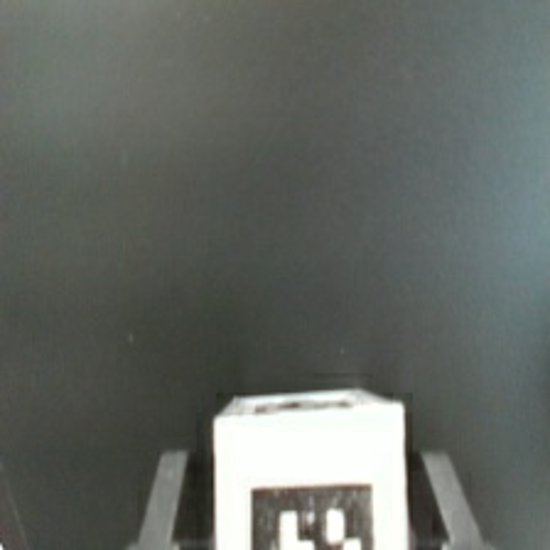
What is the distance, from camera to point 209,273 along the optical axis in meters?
0.096

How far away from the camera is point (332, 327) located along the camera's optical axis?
9.3cm

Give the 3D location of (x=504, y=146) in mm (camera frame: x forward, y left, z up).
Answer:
(84, -49, 15)

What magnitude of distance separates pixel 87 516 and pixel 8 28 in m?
0.075

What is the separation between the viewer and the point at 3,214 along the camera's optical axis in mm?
103

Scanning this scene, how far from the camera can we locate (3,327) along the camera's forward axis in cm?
10.6

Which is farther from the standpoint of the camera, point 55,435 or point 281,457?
point 55,435

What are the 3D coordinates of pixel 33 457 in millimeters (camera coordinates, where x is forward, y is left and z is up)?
(107, 68, -29)

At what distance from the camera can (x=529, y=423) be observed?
8.8 cm

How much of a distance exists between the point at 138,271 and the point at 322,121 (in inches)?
1.99

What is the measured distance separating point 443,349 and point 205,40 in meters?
0.069

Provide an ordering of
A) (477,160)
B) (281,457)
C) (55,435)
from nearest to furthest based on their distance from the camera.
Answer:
(281,457) → (477,160) → (55,435)

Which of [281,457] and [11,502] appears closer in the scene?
[281,457]

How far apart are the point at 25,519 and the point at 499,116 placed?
0.443 ft

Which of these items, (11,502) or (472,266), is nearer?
(472,266)

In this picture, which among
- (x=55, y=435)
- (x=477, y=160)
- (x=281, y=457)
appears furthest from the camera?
(x=55, y=435)

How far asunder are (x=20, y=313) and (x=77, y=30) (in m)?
0.045

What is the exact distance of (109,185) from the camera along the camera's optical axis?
0.098 metres

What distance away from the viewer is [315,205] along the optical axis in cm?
9.1

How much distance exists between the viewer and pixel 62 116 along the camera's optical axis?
3.88 inches

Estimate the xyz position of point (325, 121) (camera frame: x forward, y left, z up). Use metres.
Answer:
(0.089, -0.011, 0.019)

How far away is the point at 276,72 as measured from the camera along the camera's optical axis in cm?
9.0
